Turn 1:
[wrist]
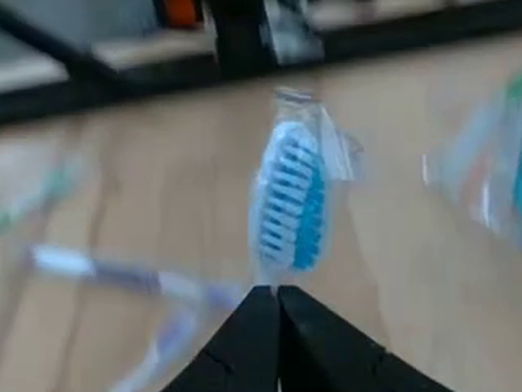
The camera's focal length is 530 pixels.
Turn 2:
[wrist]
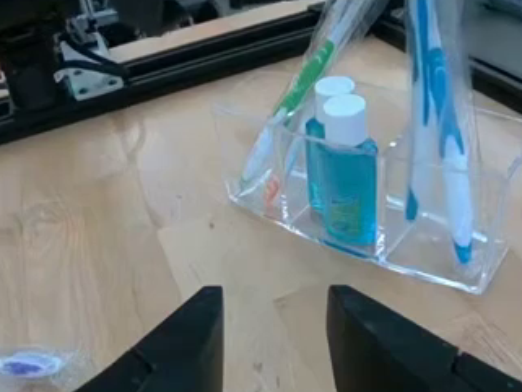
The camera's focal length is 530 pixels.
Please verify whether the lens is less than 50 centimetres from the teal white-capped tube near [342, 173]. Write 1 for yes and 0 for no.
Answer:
1
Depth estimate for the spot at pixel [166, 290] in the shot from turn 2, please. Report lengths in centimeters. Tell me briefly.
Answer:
The depth is 31.9 centimetres.
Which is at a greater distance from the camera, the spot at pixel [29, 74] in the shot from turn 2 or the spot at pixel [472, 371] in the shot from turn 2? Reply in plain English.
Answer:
Farther: the spot at pixel [29, 74] in the shot from turn 2
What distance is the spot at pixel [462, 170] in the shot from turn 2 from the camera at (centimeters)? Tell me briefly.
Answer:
I'd say 27.9 centimetres.
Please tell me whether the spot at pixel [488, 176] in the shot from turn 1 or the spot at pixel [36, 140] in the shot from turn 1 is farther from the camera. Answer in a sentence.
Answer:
The spot at pixel [36, 140] in the shot from turn 1 is further.
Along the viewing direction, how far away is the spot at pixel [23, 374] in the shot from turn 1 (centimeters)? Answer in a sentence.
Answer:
The spot at pixel [23, 374] in the shot from turn 1 sits about 30.1 centimetres away.
